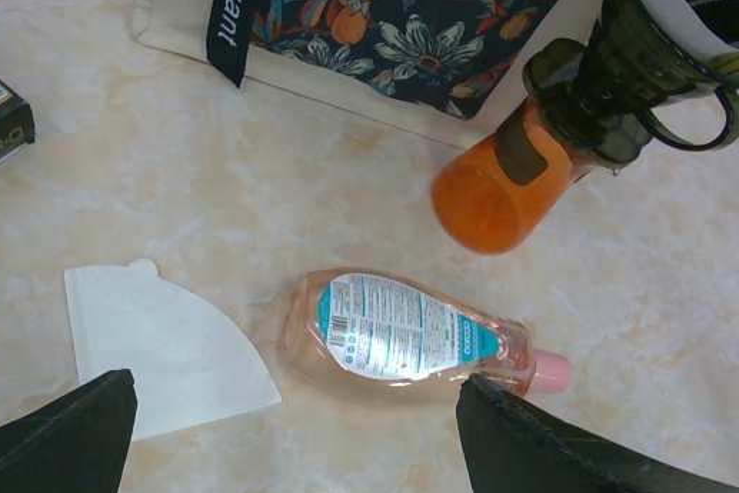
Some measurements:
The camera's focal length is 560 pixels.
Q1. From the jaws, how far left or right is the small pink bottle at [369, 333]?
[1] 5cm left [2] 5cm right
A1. 2

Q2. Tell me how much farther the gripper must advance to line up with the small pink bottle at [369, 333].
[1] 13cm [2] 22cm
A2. 1

